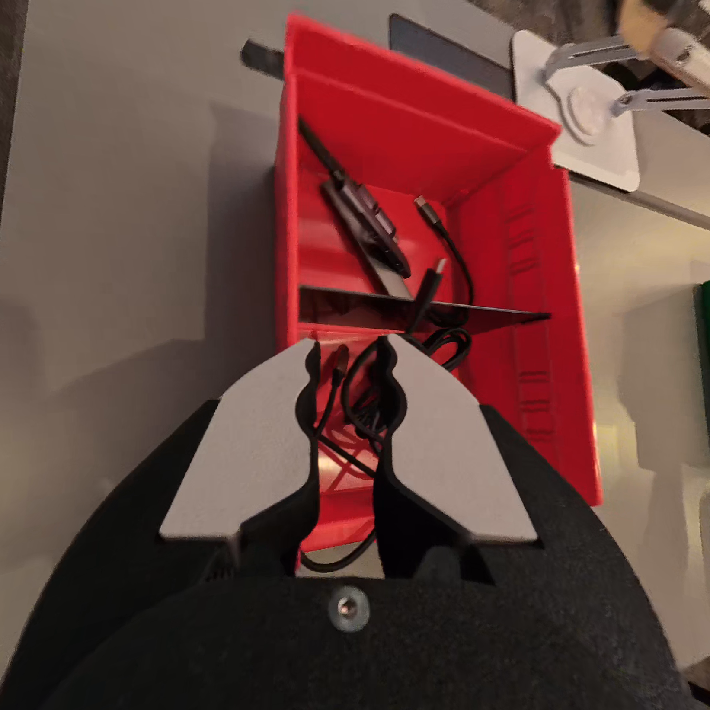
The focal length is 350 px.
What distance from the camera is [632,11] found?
0.272m

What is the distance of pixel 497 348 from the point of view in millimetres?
308

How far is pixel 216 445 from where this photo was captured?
0.079 meters

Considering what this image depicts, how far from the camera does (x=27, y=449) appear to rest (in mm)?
199

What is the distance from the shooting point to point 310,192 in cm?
29.1

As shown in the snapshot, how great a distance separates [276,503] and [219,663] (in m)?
0.026

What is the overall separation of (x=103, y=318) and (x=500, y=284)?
0.999 feet

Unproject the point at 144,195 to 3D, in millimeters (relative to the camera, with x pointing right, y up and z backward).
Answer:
(-146, 110, -244)

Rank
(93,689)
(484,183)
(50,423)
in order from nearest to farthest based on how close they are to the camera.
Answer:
1. (93,689)
2. (50,423)
3. (484,183)

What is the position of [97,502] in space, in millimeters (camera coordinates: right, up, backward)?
(-155, -90, -208)

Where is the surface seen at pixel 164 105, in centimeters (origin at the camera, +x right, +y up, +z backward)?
(-13.8, 18.1, -25.8)

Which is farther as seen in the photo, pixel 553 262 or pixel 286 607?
pixel 553 262

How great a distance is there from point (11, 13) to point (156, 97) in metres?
1.131

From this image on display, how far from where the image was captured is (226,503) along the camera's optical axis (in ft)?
0.219

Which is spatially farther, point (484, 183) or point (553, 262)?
point (484, 183)

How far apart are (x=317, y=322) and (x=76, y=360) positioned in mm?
155

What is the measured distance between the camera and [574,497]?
2.73 inches

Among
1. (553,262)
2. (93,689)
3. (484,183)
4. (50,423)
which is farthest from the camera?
(484,183)

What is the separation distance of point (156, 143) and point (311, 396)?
0.255 meters

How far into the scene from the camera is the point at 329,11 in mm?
329

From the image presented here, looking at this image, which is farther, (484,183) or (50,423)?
(484,183)

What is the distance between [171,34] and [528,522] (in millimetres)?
378

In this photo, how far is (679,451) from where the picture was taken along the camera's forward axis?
0.449 meters
